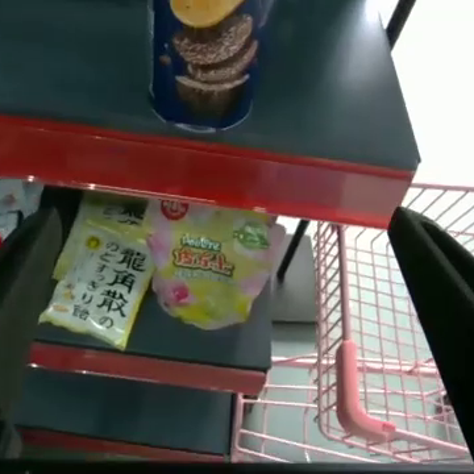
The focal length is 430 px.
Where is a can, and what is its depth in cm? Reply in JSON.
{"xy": [204, 30], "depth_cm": 19.8}
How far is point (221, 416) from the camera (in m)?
0.929
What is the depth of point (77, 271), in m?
0.633
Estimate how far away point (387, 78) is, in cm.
30.2
